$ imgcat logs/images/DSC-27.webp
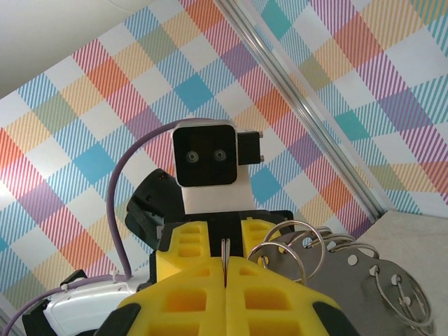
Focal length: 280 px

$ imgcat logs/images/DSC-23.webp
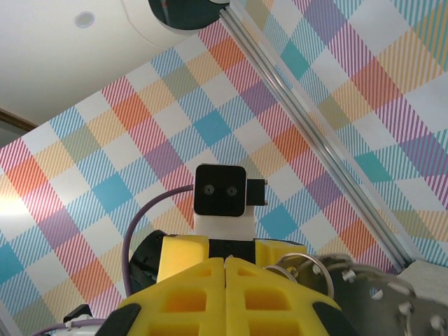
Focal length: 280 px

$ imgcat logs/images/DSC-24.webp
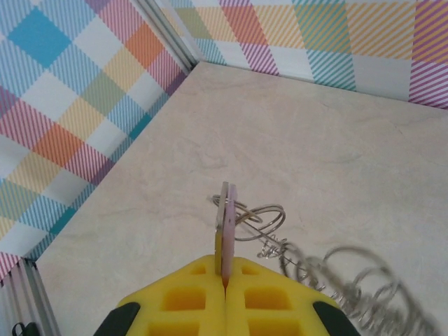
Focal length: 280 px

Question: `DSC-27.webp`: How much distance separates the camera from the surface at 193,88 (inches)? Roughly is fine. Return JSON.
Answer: {"answer_in": 32}

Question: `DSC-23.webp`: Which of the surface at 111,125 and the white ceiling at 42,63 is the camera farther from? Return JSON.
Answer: {"answer": "white ceiling at 42,63"}

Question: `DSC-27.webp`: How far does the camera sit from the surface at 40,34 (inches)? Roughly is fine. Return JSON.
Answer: {"answer_in": 81}

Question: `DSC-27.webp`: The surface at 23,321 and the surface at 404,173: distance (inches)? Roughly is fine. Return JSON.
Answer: {"answer_in": 32}

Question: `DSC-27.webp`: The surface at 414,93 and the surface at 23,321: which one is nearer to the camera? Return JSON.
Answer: {"answer": "surface at 23,321"}

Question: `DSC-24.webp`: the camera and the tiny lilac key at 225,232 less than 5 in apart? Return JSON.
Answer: {"answer": true}

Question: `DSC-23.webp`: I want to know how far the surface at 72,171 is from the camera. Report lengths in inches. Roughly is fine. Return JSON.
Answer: {"answer_in": 31}

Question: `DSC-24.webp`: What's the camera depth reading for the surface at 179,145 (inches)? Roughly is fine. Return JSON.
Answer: {"answer_in": 26}

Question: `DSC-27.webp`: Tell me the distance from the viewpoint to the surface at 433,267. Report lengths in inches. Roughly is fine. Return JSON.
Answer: {"answer_in": 23}

